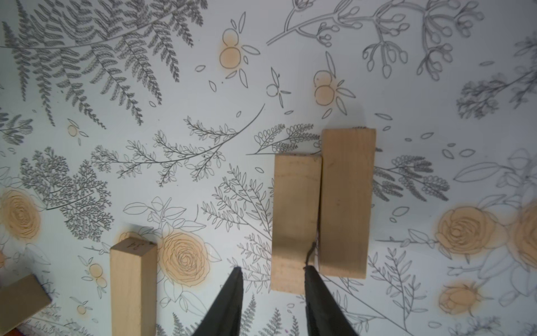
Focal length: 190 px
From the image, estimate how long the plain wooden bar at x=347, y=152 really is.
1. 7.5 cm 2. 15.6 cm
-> 1
